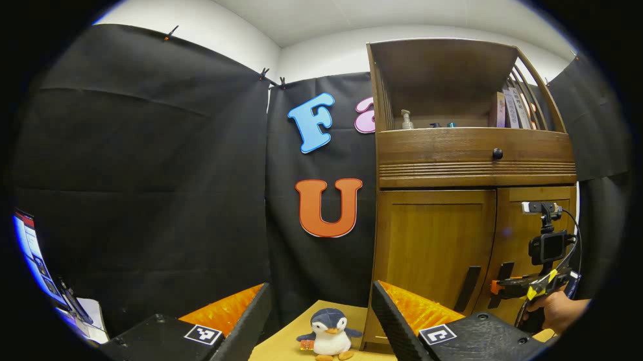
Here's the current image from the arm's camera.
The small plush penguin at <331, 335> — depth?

15.3 inches

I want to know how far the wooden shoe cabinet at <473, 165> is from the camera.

13.3 inches

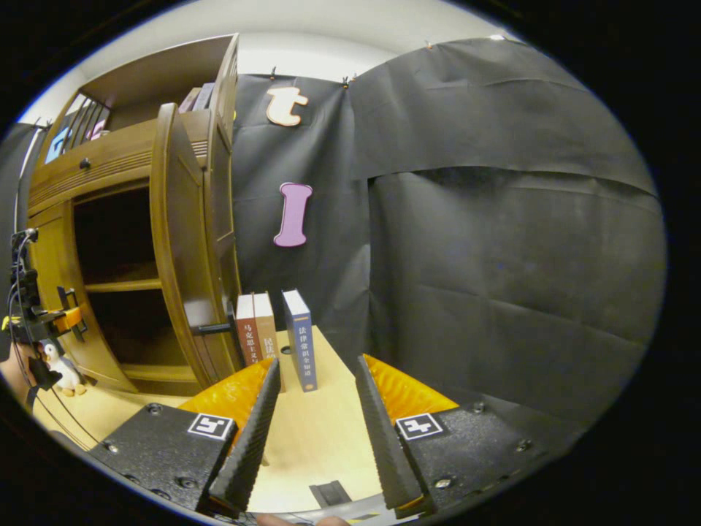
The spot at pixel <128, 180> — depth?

9.9 inches

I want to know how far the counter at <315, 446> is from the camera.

14.2 inches

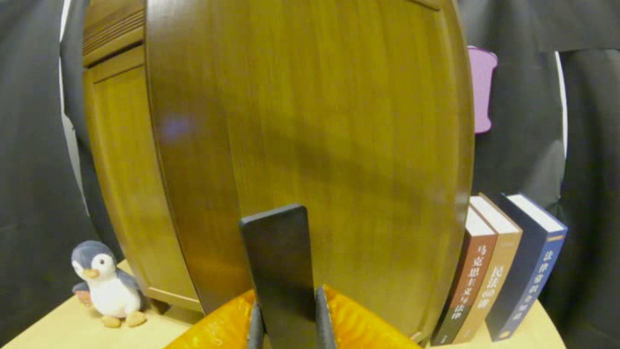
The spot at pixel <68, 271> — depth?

26.4 inches

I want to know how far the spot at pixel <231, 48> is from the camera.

4.9 inches

